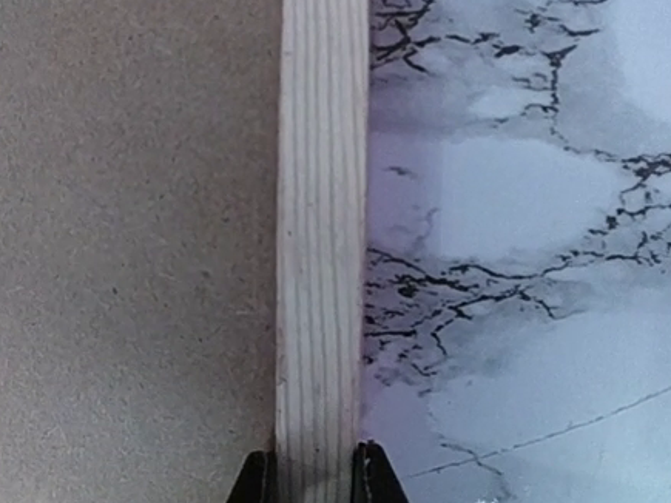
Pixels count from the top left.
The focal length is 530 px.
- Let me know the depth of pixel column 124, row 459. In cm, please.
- About 10.8 centimeters.
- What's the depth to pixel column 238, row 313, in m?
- About 0.104 meters.
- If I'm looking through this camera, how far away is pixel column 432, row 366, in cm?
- About 10.6 centimeters.
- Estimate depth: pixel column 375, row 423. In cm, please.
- About 10.9 centimeters.
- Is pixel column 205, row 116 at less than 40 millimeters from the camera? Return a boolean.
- False
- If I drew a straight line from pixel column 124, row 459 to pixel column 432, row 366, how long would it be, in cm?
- About 7.1 centimeters.
